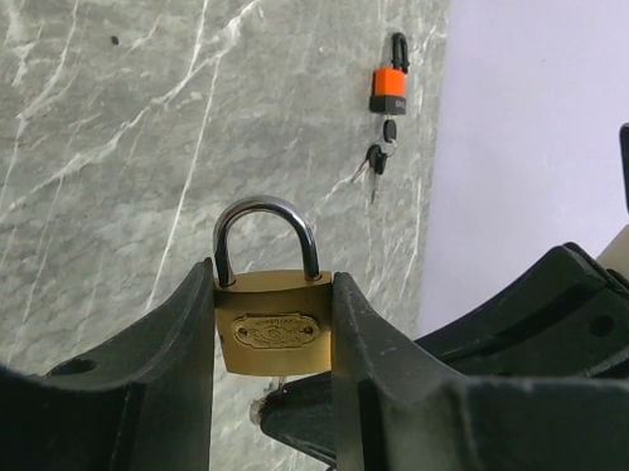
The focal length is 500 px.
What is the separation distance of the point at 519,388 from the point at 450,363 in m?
0.141

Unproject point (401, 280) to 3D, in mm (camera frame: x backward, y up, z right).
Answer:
(-622, -56, 108)

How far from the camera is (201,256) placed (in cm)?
33.9

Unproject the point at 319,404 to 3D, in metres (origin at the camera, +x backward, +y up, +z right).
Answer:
(-0.165, -0.056, 0.002)

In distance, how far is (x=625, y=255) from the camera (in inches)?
7.02

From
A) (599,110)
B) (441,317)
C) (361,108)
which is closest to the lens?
(361,108)

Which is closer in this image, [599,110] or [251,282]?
[251,282]

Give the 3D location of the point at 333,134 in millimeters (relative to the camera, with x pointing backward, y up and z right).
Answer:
(-443, 91, 17)

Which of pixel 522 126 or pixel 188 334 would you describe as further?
pixel 522 126

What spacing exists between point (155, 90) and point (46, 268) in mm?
118

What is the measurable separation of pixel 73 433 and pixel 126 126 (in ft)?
0.829

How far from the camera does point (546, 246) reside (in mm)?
618

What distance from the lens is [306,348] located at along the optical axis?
150 mm

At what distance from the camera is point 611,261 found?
0.598ft

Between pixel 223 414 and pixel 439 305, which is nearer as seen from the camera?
pixel 223 414

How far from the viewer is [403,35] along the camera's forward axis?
0.506m

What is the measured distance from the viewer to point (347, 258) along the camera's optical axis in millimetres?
502

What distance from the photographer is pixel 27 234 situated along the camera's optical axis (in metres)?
0.240

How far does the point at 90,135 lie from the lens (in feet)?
0.845

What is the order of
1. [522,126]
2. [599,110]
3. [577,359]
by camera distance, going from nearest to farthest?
[577,359] < [599,110] < [522,126]

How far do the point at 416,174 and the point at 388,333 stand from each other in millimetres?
530

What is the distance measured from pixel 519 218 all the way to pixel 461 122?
14.4 centimetres

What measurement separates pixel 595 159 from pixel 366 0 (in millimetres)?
330
